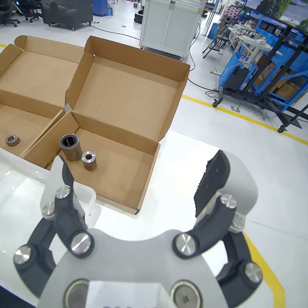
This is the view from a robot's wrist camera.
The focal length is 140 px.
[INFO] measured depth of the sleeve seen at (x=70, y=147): 36 cm.
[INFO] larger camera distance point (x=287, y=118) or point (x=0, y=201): Point (x=287, y=118).
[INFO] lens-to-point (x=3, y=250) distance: 26 cm.
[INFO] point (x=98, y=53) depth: 42 cm.
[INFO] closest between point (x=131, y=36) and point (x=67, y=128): Point (x=67, y=128).
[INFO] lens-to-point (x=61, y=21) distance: 219 cm.
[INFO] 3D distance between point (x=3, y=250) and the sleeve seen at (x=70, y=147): 28 cm.
